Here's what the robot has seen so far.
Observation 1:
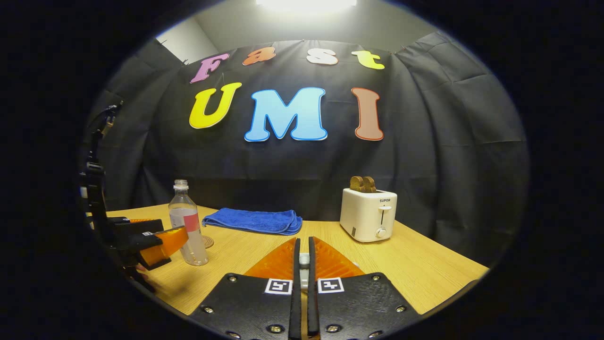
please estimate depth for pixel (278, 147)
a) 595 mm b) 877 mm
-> a) 595 mm
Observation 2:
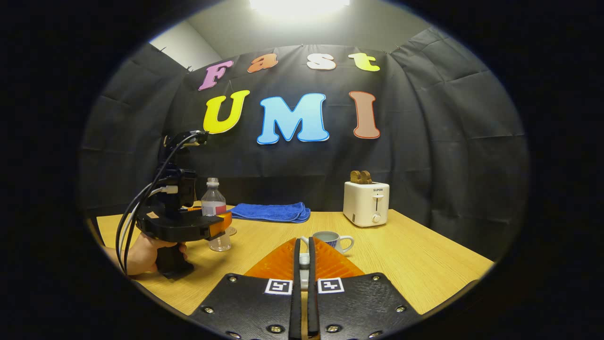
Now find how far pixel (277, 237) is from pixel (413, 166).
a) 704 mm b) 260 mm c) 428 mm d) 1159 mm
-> a) 704 mm
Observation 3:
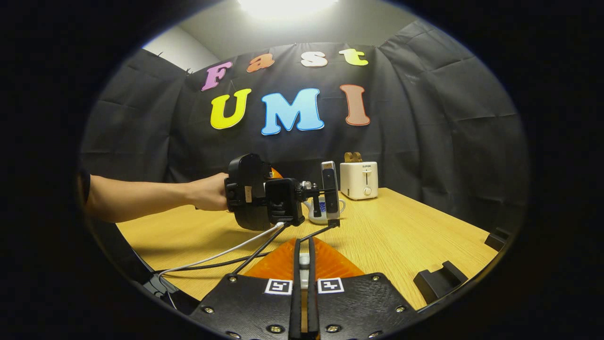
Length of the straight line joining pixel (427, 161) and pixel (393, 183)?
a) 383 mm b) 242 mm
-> b) 242 mm
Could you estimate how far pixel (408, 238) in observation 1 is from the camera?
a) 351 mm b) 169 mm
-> a) 351 mm
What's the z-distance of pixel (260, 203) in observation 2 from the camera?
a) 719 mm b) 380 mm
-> a) 719 mm
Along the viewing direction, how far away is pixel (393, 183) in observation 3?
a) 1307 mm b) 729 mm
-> b) 729 mm
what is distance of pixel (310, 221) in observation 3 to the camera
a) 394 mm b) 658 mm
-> a) 394 mm
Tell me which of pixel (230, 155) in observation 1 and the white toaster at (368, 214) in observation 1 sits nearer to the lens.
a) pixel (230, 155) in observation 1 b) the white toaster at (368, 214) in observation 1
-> b) the white toaster at (368, 214) in observation 1
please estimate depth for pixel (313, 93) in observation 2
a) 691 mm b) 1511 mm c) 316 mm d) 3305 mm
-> a) 691 mm
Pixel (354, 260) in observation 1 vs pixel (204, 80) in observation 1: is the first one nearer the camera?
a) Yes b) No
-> a) Yes
